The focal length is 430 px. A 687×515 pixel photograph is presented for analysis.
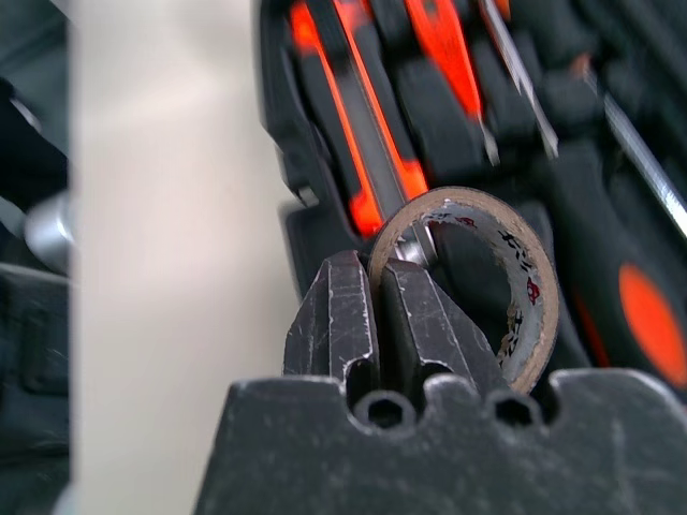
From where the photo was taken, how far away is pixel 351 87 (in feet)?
0.534

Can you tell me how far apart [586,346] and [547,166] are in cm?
5.8

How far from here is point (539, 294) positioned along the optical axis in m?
0.095

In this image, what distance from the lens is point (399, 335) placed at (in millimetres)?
69

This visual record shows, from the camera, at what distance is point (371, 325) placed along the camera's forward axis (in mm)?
67

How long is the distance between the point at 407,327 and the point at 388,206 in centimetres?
7.9

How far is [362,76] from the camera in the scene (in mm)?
161

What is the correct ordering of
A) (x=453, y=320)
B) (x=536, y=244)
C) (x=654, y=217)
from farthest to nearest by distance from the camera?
1. (x=654, y=217)
2. (x=536, y=244)
3. (x=453, y=320)

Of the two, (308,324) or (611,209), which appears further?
(611,209)

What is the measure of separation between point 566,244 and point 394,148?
0.207 feet

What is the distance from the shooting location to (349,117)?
158 mm

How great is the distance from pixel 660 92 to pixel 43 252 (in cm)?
40.7

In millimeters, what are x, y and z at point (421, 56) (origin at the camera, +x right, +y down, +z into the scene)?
(32, -76, 160)

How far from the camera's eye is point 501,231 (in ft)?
0.320

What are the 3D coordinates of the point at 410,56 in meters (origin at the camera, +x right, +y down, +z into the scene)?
(0.028, -0.078, 0.164)

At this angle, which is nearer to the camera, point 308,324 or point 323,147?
point 308,324

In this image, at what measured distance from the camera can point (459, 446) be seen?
0.045 metres

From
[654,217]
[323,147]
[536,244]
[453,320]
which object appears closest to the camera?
[453,320]

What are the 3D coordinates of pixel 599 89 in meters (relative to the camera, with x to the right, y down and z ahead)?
(0.088, -0.056, 0.141)

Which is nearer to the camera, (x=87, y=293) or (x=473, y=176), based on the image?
(x=473, y=176)

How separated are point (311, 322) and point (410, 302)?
0.017 m

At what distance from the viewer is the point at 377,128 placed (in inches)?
6.01

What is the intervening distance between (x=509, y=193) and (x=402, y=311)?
0.299 ft
